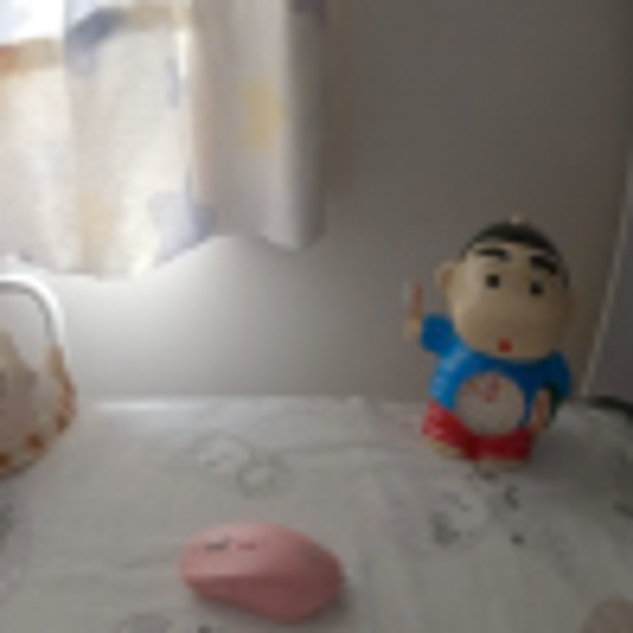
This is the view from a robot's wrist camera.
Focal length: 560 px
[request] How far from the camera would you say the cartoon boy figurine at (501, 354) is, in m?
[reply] 0.460 metres
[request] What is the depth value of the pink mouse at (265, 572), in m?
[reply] 0.329 metres
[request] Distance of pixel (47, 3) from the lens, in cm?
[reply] 54.1 centimetres
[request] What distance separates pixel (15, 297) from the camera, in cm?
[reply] 74.9 centimetres
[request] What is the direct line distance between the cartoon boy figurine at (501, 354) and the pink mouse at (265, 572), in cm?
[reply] 26.7 centimetres
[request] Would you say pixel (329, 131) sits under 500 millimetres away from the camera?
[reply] Nope
